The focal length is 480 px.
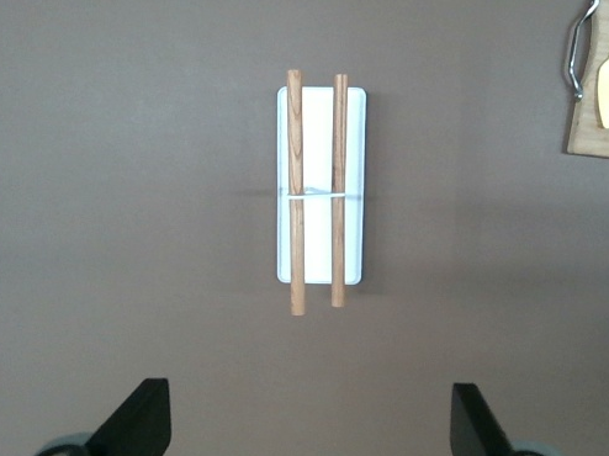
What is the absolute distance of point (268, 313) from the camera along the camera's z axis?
62.7 centimetres

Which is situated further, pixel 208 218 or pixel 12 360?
pixel 12 360

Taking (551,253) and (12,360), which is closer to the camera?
(551,253)

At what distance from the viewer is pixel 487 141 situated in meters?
0.565

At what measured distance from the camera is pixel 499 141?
56.3 centimetres

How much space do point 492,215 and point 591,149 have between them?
5.40 inches

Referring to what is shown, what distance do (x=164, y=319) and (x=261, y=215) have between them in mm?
192

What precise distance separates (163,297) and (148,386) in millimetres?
510

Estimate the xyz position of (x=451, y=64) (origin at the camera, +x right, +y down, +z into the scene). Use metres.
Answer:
(0.175, -0.195, 0.556)

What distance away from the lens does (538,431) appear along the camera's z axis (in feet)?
2.008

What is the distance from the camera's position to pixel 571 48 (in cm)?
53.5

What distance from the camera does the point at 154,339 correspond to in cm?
64.9

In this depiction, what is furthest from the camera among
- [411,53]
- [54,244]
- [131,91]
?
[54,244]

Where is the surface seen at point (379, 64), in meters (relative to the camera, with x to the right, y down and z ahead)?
(0.089, -0.195, 0.565)

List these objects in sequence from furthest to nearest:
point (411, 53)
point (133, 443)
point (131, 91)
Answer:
point (131, 91) → point (411, 53) → point (133, 443)

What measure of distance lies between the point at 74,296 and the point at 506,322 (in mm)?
564

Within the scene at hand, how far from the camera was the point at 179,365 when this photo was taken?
651mm

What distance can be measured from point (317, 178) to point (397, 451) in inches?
15.22

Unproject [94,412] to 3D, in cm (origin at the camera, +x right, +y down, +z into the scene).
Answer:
(-28.7, 25.3, 67.4)

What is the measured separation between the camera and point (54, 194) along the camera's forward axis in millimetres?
632

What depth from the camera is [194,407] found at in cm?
65.8

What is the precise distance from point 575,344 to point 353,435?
316 mm

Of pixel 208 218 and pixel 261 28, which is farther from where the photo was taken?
pixel 208 218
